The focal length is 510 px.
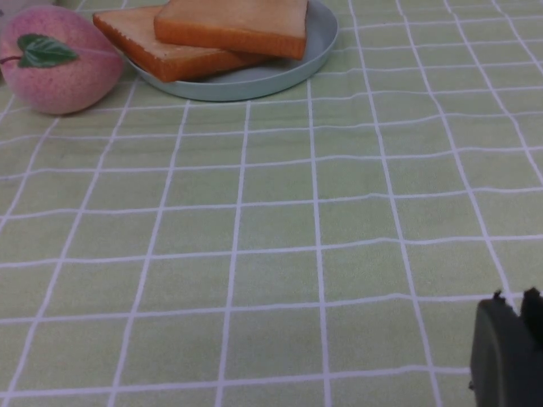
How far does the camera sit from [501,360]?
0.083m

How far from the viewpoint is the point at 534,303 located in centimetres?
10.0

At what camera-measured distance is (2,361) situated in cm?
25.7

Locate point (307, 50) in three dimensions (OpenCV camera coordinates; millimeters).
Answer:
(32, -135, 453)

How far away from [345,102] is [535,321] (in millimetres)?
319

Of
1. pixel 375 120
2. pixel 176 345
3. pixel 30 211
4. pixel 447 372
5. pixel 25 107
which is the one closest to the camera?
pixel 447 372

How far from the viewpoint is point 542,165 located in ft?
1.046

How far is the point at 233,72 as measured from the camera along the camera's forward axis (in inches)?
17.10

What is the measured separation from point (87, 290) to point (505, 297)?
0.217 meters

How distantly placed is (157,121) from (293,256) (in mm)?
176

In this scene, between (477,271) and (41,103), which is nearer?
(477,271)

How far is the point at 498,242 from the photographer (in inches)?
10.89

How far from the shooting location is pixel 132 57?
42.5 cm

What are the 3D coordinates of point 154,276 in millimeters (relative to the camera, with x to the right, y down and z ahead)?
(-64, 40, 286)

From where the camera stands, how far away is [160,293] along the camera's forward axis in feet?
0.908

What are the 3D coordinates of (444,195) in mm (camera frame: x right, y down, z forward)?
(106, -5, 307)

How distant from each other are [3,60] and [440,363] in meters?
0.354

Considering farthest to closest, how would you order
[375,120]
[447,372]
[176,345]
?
[375,120]
[176,345]
[447,372]

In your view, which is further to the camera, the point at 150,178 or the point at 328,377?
the point at 150,178

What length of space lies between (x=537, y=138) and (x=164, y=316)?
0.877ft

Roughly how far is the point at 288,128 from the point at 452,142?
0.117 m

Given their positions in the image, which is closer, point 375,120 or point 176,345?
point 176,345

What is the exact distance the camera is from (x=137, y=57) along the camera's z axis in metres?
0.417
